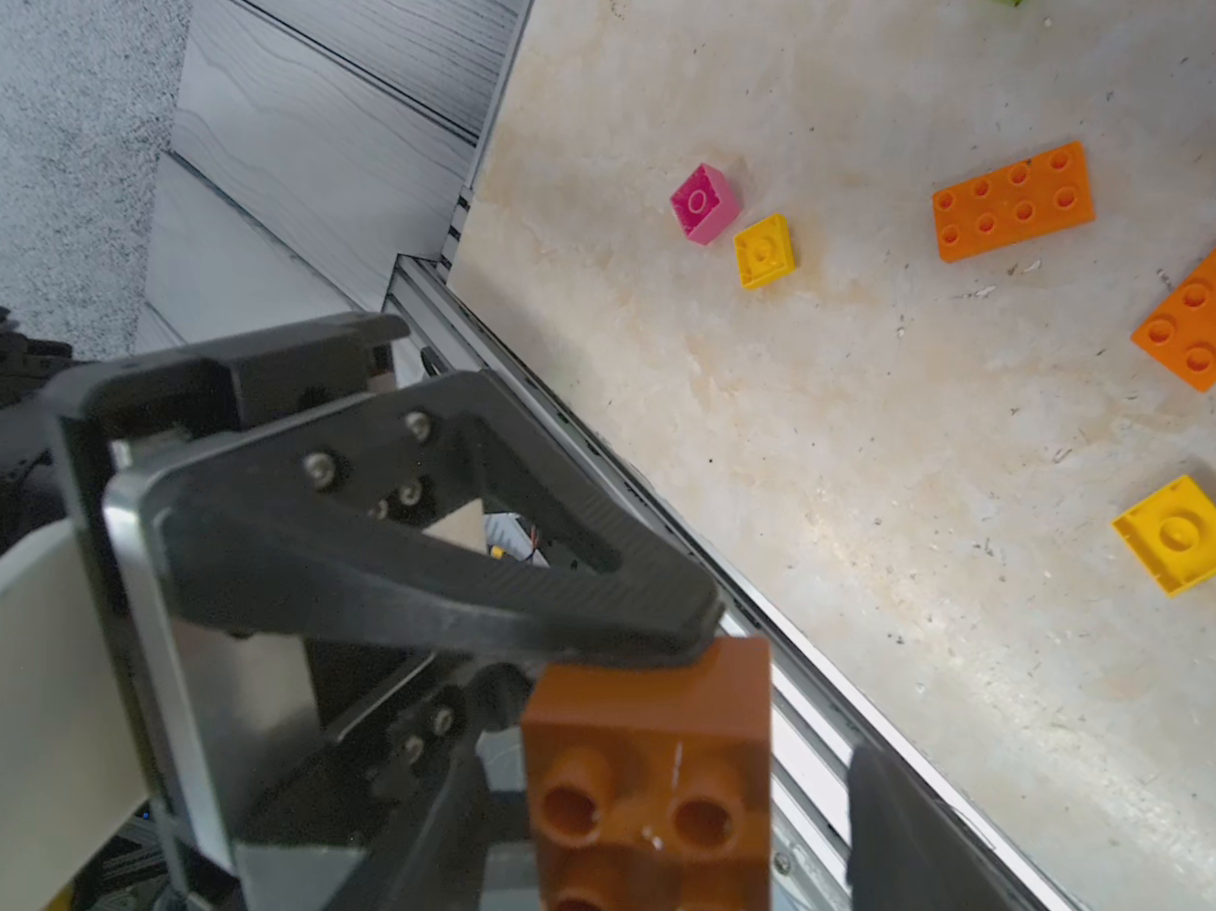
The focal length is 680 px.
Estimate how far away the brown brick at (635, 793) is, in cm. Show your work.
True size ≈ 2.9 cm
Opposite edges: (527, 795), (771, 792)
Size in the image = √((771 - 527)² + (795 - 792)²) = 244 px
Distance from the camera = focal length × true size / size in the image = 680 × 2.9 / 244 = 8.1 cm
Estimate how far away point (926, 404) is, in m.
0.332
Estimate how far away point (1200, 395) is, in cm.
26.1
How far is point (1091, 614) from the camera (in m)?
0.280
